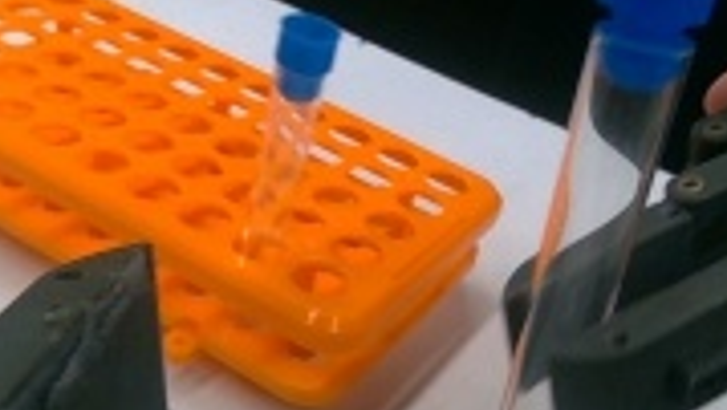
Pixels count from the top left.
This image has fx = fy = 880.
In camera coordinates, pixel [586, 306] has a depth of 14 centimetres.
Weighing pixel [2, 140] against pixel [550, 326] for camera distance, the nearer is pixel [550, 326].
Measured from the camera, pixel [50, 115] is 32 centimetres away.
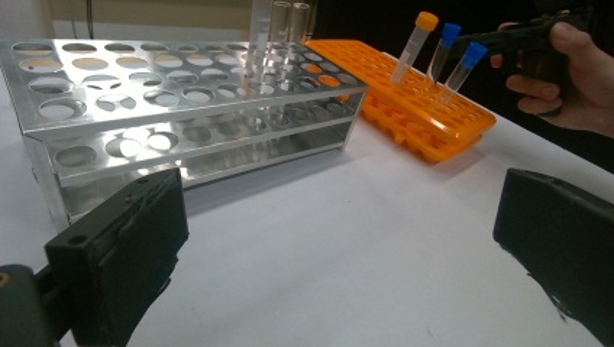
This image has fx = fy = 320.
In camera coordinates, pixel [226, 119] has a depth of 23 centimetres.
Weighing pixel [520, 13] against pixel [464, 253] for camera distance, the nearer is pixel [464, 253].
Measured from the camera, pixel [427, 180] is 33 centimetres away.
